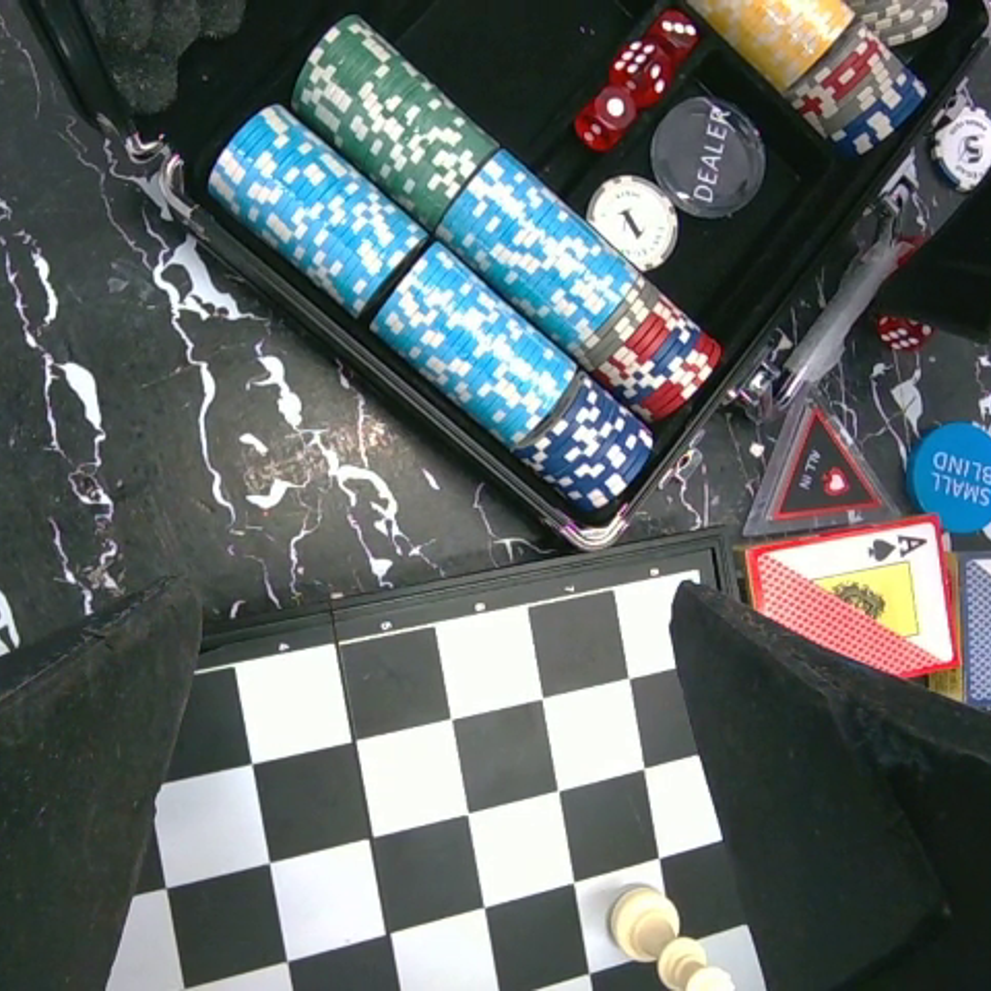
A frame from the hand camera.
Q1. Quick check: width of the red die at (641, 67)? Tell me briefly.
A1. Something like 2.3cm.

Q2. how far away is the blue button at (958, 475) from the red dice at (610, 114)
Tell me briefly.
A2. approx 22.2cm

